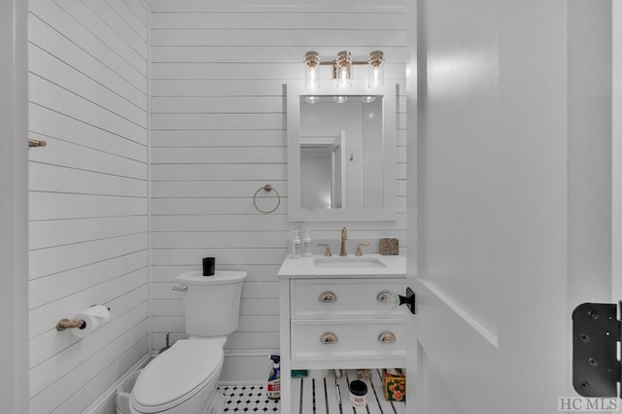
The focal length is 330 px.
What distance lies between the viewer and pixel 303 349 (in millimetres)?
1560

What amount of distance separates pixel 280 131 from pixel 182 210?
0.81m

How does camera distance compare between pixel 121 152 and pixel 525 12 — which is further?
pixel 121 152

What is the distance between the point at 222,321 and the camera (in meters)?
1.90

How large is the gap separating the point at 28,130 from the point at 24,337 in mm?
696

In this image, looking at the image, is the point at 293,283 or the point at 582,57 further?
the point at 293,283

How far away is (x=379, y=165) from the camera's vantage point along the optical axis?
6.89 feet

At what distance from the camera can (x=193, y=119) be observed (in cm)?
209

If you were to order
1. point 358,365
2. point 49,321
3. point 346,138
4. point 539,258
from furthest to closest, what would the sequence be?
point 346,138 → point 358,365 → point 49,321 → point 539,258

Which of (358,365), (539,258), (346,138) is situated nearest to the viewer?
(539,258)

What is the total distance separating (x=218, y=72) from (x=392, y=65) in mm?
1119

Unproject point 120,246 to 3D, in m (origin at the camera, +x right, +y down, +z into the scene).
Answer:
(-1.04, 0.21, 1.77)

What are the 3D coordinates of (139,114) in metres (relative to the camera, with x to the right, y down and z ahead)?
(-1.03, -0.56, 1.96)

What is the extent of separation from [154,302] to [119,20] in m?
1.66

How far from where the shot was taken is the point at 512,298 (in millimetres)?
437

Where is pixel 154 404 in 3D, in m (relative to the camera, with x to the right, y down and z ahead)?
(-0.60, 0.76, 1.24)

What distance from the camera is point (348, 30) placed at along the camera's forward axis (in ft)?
6.86

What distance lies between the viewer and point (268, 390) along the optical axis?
76.9 inches

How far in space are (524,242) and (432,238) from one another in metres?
0.36

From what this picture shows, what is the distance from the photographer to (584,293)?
0.33m

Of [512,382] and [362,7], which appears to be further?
[362,7]

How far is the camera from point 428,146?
797 millimetres

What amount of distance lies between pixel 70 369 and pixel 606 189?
72.8 inches
